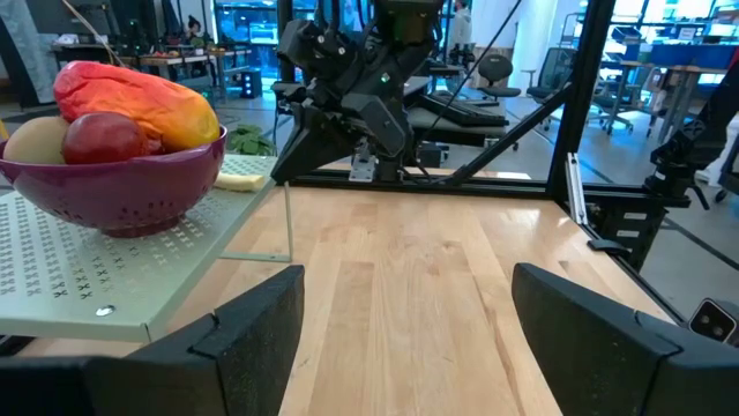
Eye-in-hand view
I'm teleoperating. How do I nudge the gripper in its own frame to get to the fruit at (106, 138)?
170 mm to the left, 21 mm up and 127 mm forward in the hand's frame.
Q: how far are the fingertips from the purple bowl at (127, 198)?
Estimated at 206 mm.
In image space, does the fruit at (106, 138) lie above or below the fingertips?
In the camera image, the fruit at (106, 138) is above the fingertips.
